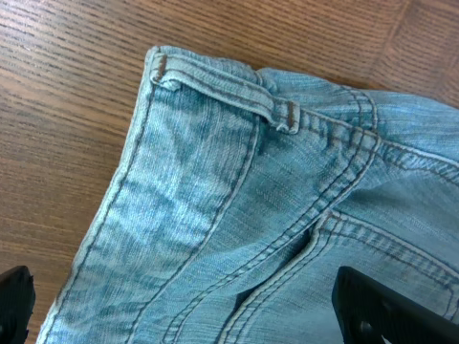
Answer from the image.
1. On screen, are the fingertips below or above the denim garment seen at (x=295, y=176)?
below
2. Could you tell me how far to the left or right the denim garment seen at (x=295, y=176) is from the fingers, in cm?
right: 4.8
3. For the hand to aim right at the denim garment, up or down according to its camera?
up
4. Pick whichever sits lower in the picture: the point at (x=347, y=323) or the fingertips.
the point at (x=347, y=323)
